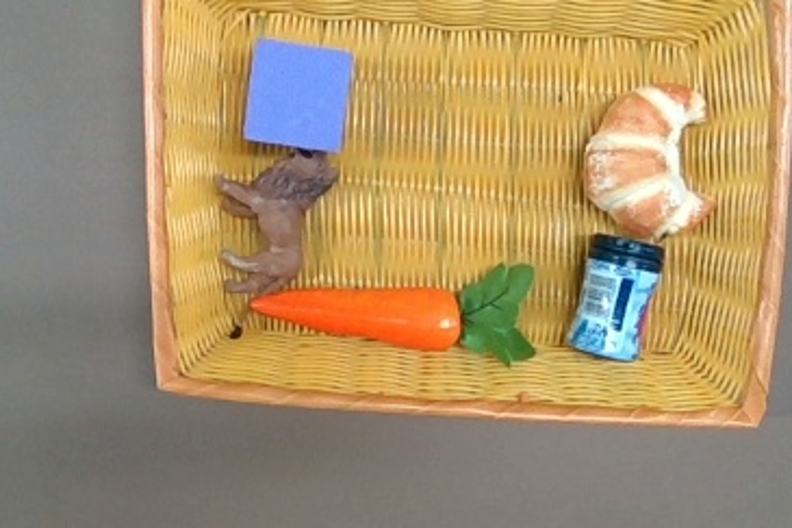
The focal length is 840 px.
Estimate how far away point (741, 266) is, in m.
0.544
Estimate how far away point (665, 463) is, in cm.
60.0
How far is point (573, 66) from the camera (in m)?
0.564
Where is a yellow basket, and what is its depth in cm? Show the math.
Location: (497, 53)
Endpoints: (149, 167), (786, 194)
Span in pixels = √((786 − 149)² + (194 − 167)²) = 638 px
True span ≈ 39.2 cm
Distance from the camera = focal length × true span ÷ span in pixels = 840 × 39.2 ÷ 638 = 51.6 cm
